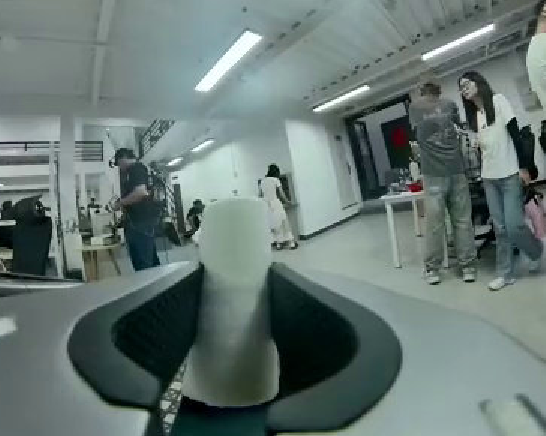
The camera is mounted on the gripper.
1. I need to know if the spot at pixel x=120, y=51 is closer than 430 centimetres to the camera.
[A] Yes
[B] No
[A]
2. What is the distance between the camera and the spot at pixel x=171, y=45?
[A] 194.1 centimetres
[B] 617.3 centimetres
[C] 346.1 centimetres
[A]
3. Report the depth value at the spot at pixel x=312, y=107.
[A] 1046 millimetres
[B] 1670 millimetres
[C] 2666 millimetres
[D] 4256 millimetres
[D]
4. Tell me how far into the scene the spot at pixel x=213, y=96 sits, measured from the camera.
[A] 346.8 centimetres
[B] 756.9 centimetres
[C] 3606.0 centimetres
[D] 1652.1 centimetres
[A]
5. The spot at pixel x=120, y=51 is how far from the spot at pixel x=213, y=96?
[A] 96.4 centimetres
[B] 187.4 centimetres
[B]
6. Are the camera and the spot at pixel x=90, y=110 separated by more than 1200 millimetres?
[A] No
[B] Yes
[B]
